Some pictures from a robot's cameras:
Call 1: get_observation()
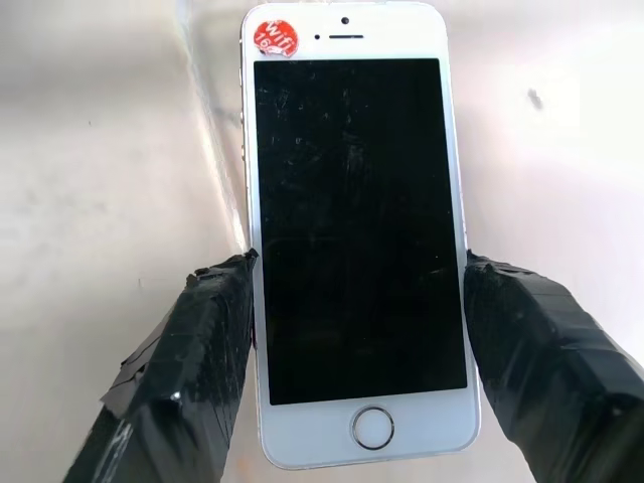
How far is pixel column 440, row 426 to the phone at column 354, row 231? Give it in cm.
5.0

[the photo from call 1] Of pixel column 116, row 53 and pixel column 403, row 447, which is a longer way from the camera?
pixel column 116, row 53

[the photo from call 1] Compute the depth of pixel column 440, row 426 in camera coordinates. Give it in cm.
9.4

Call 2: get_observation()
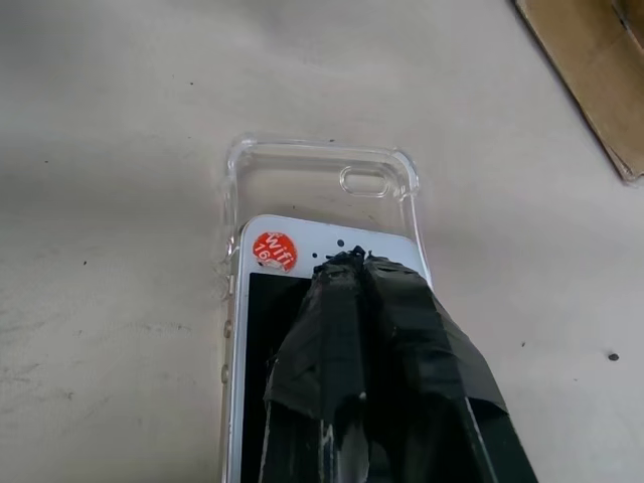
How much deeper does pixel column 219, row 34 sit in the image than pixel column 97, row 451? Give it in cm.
4.1

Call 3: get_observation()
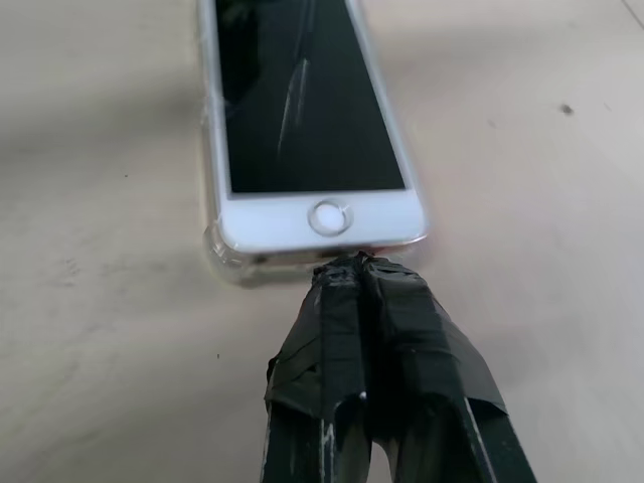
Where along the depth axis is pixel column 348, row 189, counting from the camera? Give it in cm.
11.5

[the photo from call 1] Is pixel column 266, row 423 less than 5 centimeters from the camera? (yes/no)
No.

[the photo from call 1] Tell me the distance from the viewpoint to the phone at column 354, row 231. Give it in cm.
9.8

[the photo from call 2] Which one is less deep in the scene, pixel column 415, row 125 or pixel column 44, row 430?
pixel column 44, row 430

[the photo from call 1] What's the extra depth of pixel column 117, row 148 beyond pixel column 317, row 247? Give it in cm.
3.2

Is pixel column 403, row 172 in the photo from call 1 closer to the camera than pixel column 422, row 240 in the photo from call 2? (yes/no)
Yes.

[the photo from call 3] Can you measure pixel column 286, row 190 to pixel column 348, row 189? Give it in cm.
1.8

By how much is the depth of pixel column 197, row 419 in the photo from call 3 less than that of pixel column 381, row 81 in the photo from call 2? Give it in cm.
5.0

